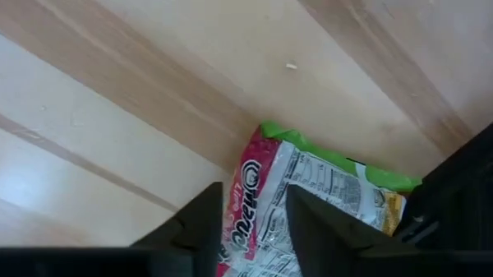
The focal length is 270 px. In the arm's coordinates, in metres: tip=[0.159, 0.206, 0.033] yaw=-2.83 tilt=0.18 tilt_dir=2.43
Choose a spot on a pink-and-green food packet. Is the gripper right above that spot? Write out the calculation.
Pink-and-green food packet: pixel (274, 203)
Going straight down, the gripper lands at: (249, 169)
Error right in the picture: about 0.012 m
Error up in the picture: about -0.016 m
Picture right, in the arm's axes = (cos(yaw), sin(yaw)) = (cos(-2.83), sin(-2.83)) = (-0.952, -0.307)
Picture up, in the arm's axes = (-sin(yaw), cos(yaw)) = (0.307, -0.952)
Move = error right * picture right + error up * picture up = 0.012 * (-0.952, -0.307) + (-0.016) * (0.307, -0.952) = (-0.016, 0.012) m
Target = tip + move = (0.159, 0.206) + (-0.016, 0.012) = (0.143, 0.218) m
Distance to move = sqrt((-0.016)^2 + 0.012^2) = 0.02000 m
Lined up (within 0.02 m)? 0.02000 >= 0.02, so no
